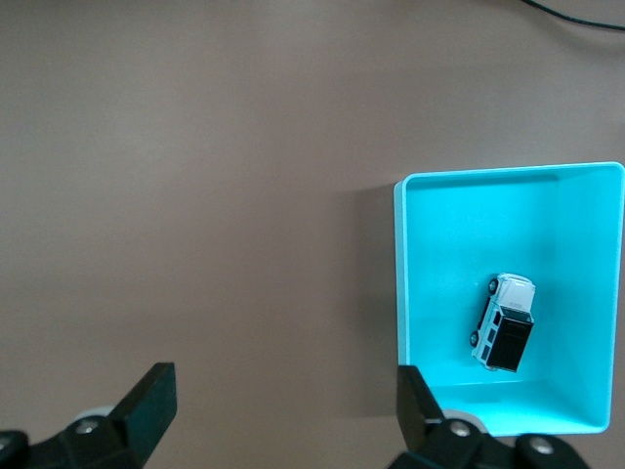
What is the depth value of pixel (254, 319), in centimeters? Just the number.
53.8
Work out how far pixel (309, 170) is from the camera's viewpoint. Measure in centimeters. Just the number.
50.5
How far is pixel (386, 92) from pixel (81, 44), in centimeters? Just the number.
39.9
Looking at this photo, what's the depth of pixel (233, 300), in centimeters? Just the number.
53.4
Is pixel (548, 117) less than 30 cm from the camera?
No.
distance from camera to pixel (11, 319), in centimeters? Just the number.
54.3
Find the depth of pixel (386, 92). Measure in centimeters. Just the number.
48.8
